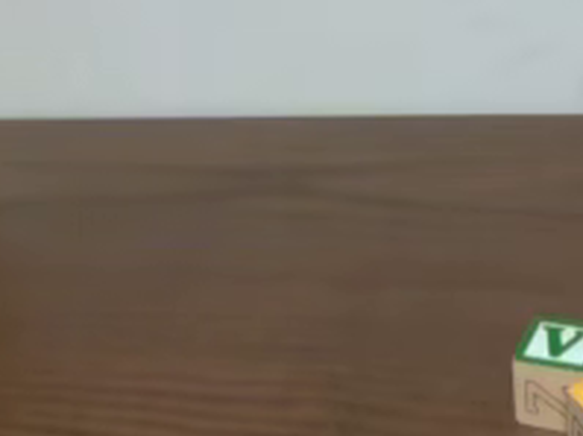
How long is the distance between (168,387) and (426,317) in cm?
11.6

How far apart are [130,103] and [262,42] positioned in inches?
4.58

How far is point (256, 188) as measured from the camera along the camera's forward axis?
0.573 metres

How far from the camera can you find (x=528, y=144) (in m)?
0.569

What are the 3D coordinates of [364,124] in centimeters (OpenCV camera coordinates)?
(5.0, -6.1, 63.5)

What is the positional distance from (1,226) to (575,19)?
364 millimetres

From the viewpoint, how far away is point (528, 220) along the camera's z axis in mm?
488

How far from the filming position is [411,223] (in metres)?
0.506

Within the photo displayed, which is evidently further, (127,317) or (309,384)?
(127,317)

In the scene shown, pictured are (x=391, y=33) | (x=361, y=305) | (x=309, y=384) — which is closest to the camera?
(x=309, y=384)

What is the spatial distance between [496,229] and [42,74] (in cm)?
38.2

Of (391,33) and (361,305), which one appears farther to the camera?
(391,33)

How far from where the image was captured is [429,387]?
1.251 feet

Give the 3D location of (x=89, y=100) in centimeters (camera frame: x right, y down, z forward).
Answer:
(-14.2, -8.3, 71.9)

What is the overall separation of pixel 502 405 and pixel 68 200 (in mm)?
331

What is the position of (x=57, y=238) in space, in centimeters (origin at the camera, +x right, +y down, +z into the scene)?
(-12.9, 1.3, 55.8)

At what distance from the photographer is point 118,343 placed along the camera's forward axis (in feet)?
1.479

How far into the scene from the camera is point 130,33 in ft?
2.233

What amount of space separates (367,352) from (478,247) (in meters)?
0.098

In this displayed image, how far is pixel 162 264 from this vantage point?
20.09 inches

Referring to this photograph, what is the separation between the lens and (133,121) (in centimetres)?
70.3

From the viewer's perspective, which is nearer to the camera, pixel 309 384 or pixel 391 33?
pixel 309 384

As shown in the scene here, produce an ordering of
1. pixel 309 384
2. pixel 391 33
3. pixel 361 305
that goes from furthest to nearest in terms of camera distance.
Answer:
1. pixel 391 33
2. pixel 361 305
3. pixel 309 384
